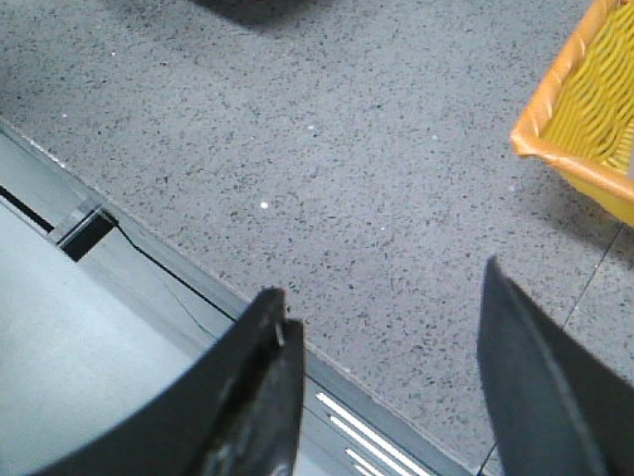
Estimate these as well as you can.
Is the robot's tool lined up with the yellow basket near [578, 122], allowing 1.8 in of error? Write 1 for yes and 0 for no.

0

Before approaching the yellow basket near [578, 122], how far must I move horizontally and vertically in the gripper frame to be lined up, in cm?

Right: 10.3 cm, down: 2.6 cm.

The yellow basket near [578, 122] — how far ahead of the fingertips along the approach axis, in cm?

About 21.6 cm.

